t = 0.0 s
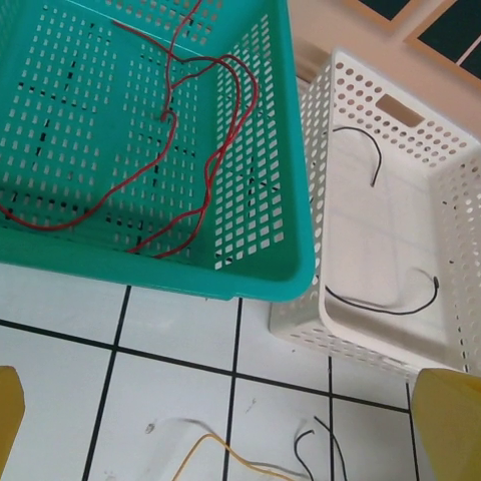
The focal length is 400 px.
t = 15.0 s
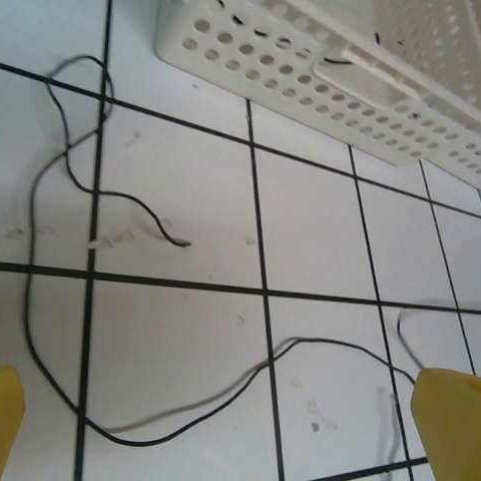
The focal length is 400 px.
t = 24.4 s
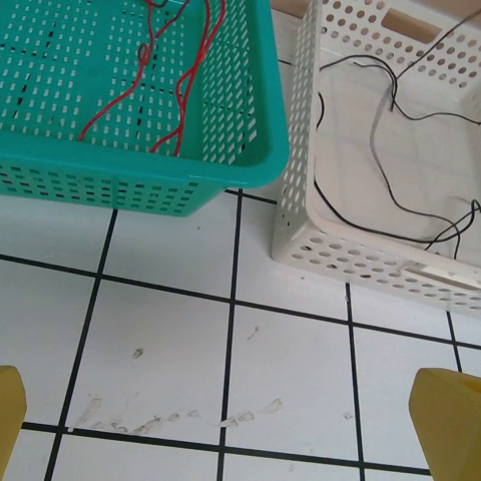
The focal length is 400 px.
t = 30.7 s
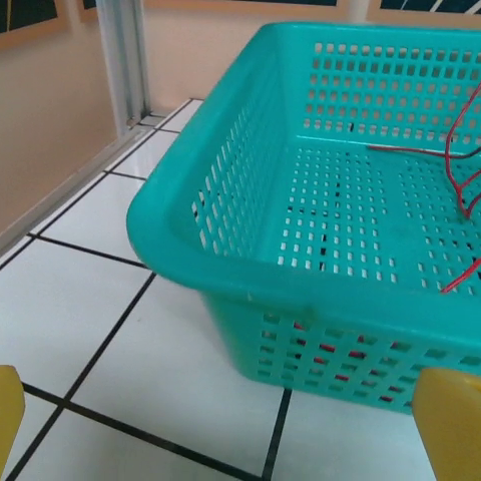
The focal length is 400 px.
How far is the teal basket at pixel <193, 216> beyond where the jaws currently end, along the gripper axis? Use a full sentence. Along the gripper's pointing direction, the teal basket at pixel <193, 216> lies ahead of the fingertips by 76 mm.
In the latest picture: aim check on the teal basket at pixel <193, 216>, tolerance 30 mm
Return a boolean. true
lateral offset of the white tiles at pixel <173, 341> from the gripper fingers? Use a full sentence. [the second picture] The lateral move that lines the hand up with the white tiles at pixel <173, 341> is 20 mm to the left.
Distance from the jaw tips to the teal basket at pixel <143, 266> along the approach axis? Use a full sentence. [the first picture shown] Looking down the gripper's axis, the fingertips are behind the teal basket at pixel <143, 266> by 113 mm.
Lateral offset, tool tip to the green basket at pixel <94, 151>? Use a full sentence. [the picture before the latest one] To line the gripper up with the green basket at pixel <94, 151>, it needs to move 62 mm to the left.
